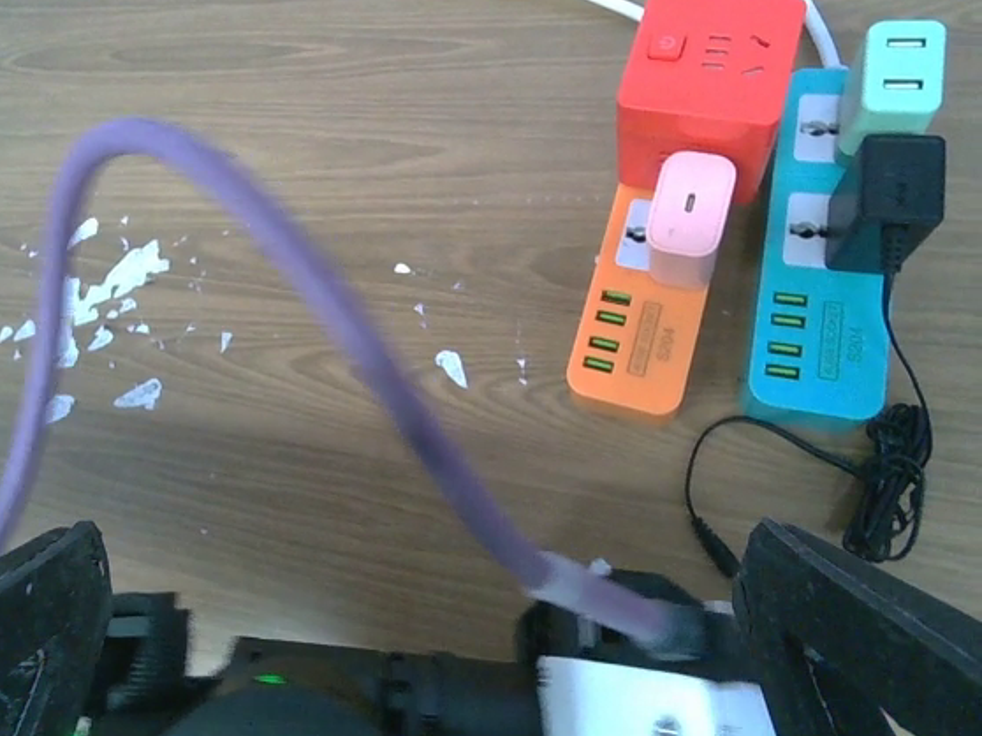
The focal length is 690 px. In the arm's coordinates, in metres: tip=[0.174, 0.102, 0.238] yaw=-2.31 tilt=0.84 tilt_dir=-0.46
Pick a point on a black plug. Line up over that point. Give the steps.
Black plug: pixel (889, 194)
Where the gripper would land: (497, 565)
Error right in the picture ≈ 0.123 m
Error up in the picture ≈ 0.120 m
Picture right, in the arm's axes = (cos(yaw), sin(yaw)) = (cos(-2.31), sin(-2.31)) = (-0.674, -0.739)
Picture up, in the arm's axes = (-sin(yaw), cos(yaw)) = (0.739, -0.674)
Move = error right × picture right + error up × picture up = 0.123 × (-0.674, -0.739) + 0.120 × (0.739, -0.674) = (0.006, -0.172) m
Goal = tip + move = (0.174, 0.102) + (0.006, -0.172) = (0.180, -0.070) m
Length of the move = √(0.006² + (-0.172)²) = 0.172 m
Lined up already (within 0.02 m)? 0.172 ≥ 0.02, so no
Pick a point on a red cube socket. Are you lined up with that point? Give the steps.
Red cube socket: pixel (706, 78)
Where the gripper would land: (497, 565)
Error right in the picture ≈ 0.070 m
Error up in the picture ≈ 0.172 m
Picture right, in the arm's axes = (cos(yaw), sin(yaw)) = (cos(-2.31), sin(-2.31)) = (-0.674, -0.739)
Picture up, in the arm's axes = (-sin(yaw), cos(yaw)) = (0.739, -0.674)
Move = error right × picture right + error up × picture up = 0.070 × (-0.674, -0.739) + 0.172 × (0.739, -0.674) = (0.080, -0.168) m
Goal = tip + move = (0.174, 0.102) + (0.080, -0.168) = (0.254, -0.066) m
Length of the move = √(0.080² + (-0.168)²) = 0.186 m
Lined up (within 0.02 m)? 0.186 ≥ 0.02, so no
